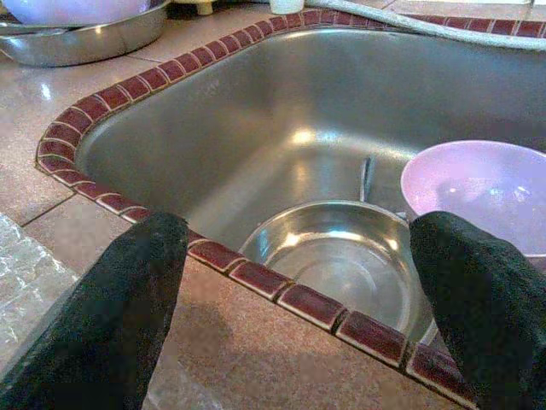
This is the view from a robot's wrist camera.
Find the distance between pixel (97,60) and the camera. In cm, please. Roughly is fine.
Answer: 30 cm.
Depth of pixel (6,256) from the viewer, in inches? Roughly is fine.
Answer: 5 in.
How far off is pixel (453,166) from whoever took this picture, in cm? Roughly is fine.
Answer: 31 cm.
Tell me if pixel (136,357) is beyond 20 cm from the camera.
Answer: No.
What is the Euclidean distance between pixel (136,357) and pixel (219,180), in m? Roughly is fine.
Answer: 0.30 m.
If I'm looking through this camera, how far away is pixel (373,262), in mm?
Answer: 271 mm.
